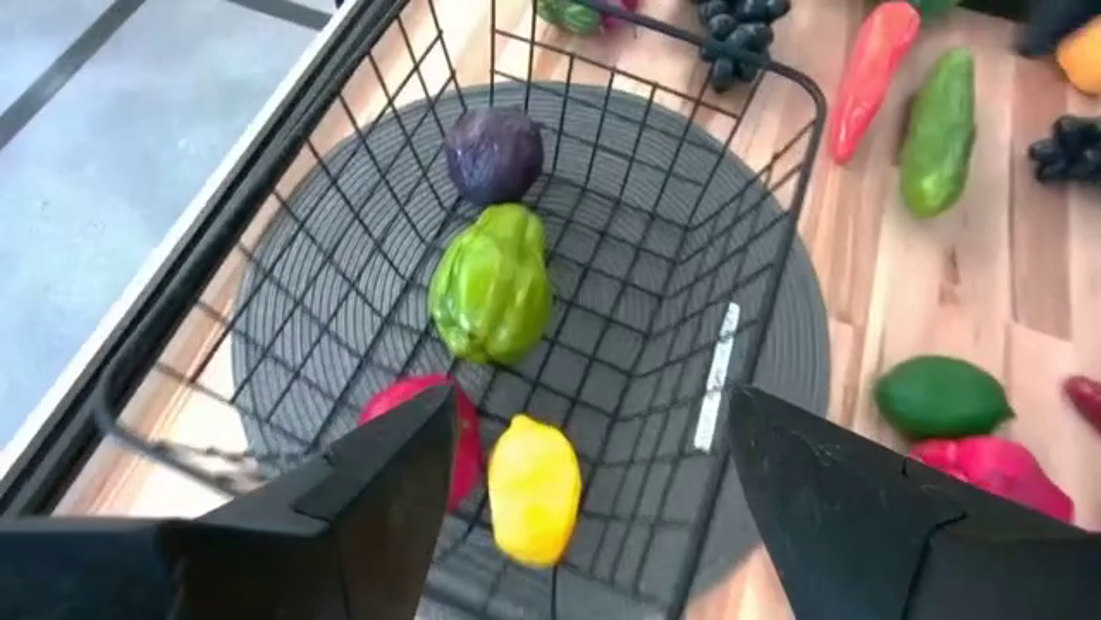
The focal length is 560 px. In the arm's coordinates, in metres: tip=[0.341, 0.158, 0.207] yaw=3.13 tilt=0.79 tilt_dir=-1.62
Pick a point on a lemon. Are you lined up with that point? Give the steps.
Lemon: pixel (535, 491)
Where the gripper would land, going straight down: (563, 508)
Gap right in the picture: about -0.013 m
Gap up in the picture: about 0.008 m
Picture right, in the arm's axes = (cos(yaw), sin(yaw)) = (cos(3.13), sin(3.13)) = (-1.000, 0.012)
Picture up, in the arm's axes = (-sin(yaw), cos(yaw)) = (-0.012, -1.000)
Move = gap right * picture right + gap up * picture up = -0.013 * (-1.000, 0.012) + 0.008 * (-0.012, -1.000) = (0.013, -0.008) m
Goal = tip + move = (0.341, 0.158) + (0.013, -0.008) = (0.354, 0.150) m
Length of the move = sqrt(0.013^2 + (-0.008)^2) = 0.015 m
Lined up (within 0.02 m)? 0.015 < 0.02, so yes
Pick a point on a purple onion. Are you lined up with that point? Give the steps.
Purple onion: pixel (494, 154)
Where the gripper would land, going straight down: (563, 508)
Gap right in the picture: about -0.039 m
Gap up in the picture: about 0.197 m
Picture right, in the arm's axes = (cos(yaw), sin(yaw)) = (cos(3.13), sin(3.13)) = (-1.000, 0.012)
Picture up, in the arm's axes = (-sin(yaw), cos(yaw)) = (-0.012, -1.000)
Move = gap right * picture right + gap up * picture up = -0.039 * (-1.000, 0.012) + 0.197 * (-0.012, -1.000) = (0.037, -0.197) m
Goal = tip + move = (0.341, 0.158) + (0.037, -0.197) = (0.378, -0.039) m
Length of the move = sqrt(0.037^2 + (-0.197)^2) = 0.200 m
Lined up (within 0.02 m)? 0.200 >= 0.02, so no
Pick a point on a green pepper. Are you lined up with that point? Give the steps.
Green pepper: pixel (494, 286)
Where the gripper would land, going straight down: (563, 508)
Gap right in the picture: about -0.035 m
Gap up in the picture: about 0.107 m
Picture right, in the arm's axes = (cos(yaw), sin(yaw)) = (cos(3.13), sin(3.13)) = (-1.000, 0.012)
Picture up, in the arm's axes = (-sin(yaw), cos(yaw)) = (-0.012, -1.000)
Move = gap right * picture right + gap up * picture up = -0.035 * (-1.000, 0.012) + 0.107 * (-0.012, -1.000) = (0.034, -0.107) m
Goal = tip + move = (0.341, 0.158) + (0.034, -0.107) = (0.375, 0.051) m
Length of the move = sqrt(0.034^2 + (-0.107)^2) = 0.112 m
Lined up (within 0.02 m)? 0.112 >= 0.02, so no
